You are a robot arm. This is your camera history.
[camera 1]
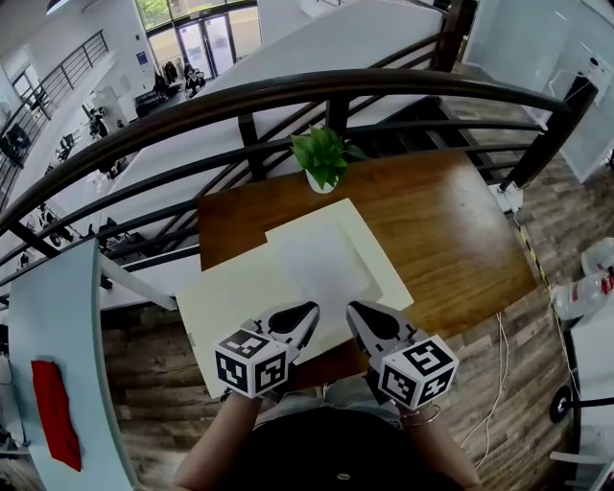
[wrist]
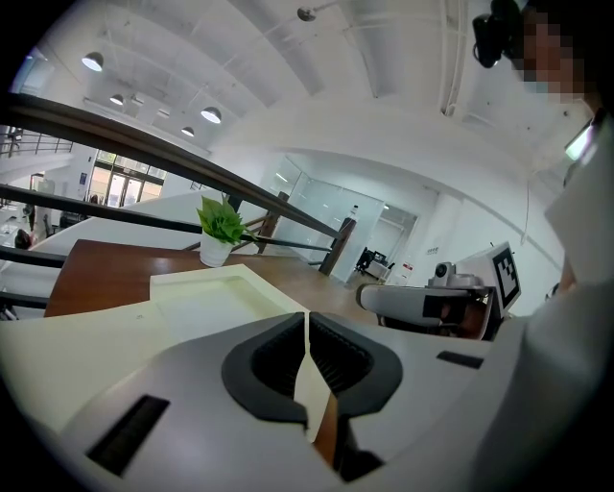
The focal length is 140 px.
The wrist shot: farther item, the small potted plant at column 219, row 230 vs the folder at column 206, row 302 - The small potted plant
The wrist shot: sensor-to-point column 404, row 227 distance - 3.84 m
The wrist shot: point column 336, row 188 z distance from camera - 4.06 m
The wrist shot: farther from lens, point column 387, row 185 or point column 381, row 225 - Point column 381, row 225
